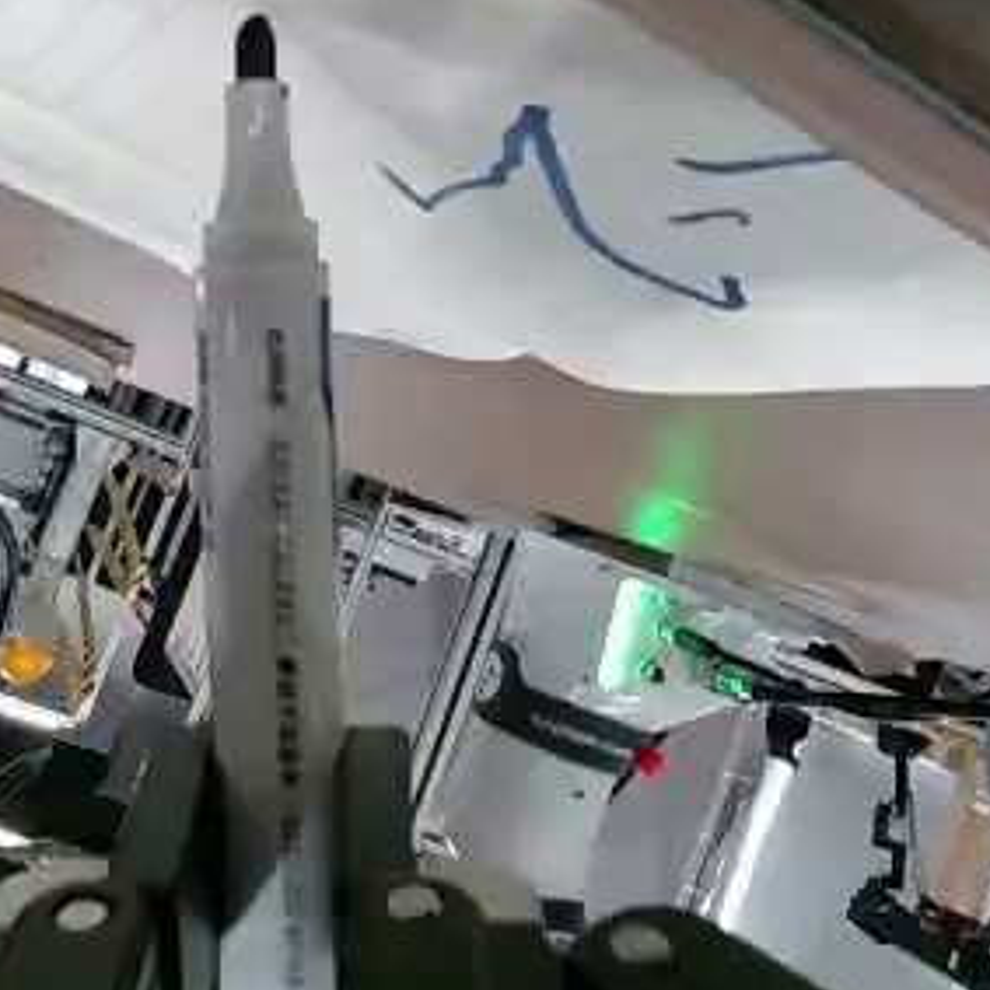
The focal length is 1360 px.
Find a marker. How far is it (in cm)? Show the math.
Pixel: (264, 299)
Opposite edges: (210, 579), (332, 575)
Size in the image = √((332 - 210)² + (579 - 575)²) = 122 px
Real size ≈ 1.2 cm
Distance = focal length · real size / size in the image = 1360 · 1.2 / 122 = 13.4 cm
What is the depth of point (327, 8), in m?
0.146
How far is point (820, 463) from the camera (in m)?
0.349
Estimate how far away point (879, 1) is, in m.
0.119
